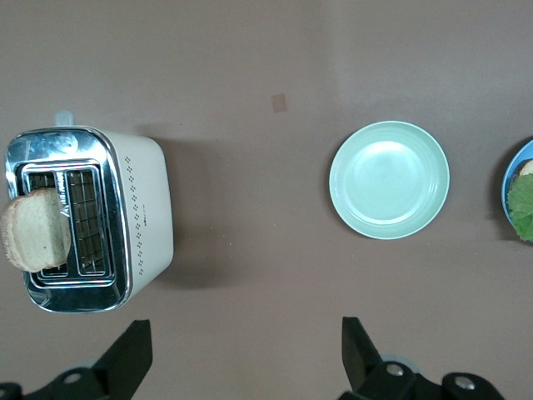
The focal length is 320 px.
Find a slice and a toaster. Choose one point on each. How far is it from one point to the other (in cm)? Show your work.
Slice: at (34, 228), depth ≈ 39.8 cm
Toaster: at (108, 175), depth ≈ 40.4 cm
Offset in the image plane ≈ 11.2 cm
Depth offset = 40.4 − 39.8 = 0.6 cm
Straight-line distance = √(offset in the image plane² + depth offset²) = √(11.2² + 0.6²) = 11.2 cm
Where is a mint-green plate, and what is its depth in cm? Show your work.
Location: (389, 174)
Edges: (330, 180), (449, 180)
Size in the image = 449 − 330 = 119 px
Real size ≈ 20.0 cm
Distance from the camera = focal length × real size / size in the image = 320 × 20.0 / 119 = 53.8 cm
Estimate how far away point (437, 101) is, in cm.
53.9
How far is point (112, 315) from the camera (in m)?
0.629
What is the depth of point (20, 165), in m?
0.410
